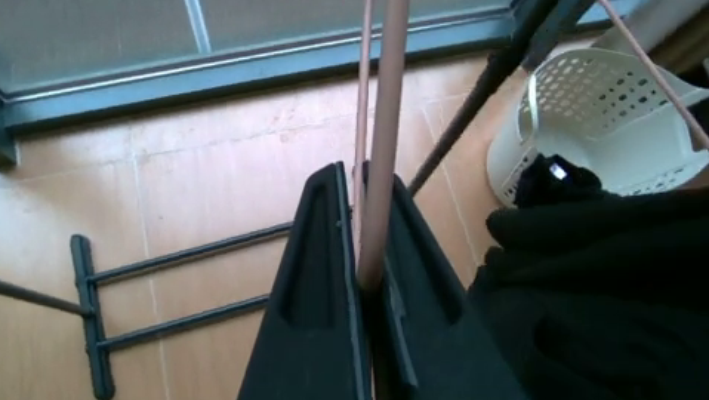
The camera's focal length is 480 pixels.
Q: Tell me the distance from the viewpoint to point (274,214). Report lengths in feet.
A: 4.3 ft.
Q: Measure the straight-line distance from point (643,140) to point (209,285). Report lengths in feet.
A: 3.8 ft.
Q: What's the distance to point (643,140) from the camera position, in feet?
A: 4.2 ft.
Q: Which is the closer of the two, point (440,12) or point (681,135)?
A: Point (681,135).
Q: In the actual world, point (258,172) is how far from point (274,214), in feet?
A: 0.4 ft.
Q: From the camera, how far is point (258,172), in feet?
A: 4.4 ft.
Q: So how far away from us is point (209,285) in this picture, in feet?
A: 4.0 ft.
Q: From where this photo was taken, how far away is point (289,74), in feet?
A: 4.5 ft.
